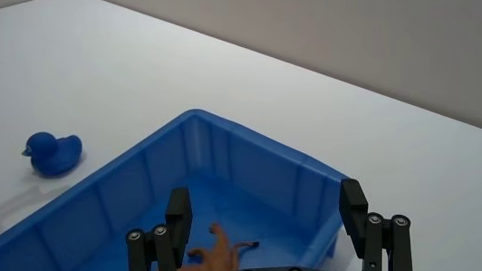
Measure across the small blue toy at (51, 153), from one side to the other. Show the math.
Actual span: about 4.3 cm
Opposite edges: (49, 177), (54, 136)
Span in the image = sqrt((54 - 49)^2 + (177 - 136)^2) = 41 px
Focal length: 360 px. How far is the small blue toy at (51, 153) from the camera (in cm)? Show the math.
Distance from the camera = focal length * actual span / span in the image = 360 * 4.3 / 41 = 37.8 cm
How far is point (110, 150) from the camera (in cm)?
40.2
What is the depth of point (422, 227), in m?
0.322
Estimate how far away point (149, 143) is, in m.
0.307
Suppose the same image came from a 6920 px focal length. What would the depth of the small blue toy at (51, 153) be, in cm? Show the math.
Distance from the camera = focal length * actual span / span in the image = 6920 * 4.3 / 41 = 725.8 cm
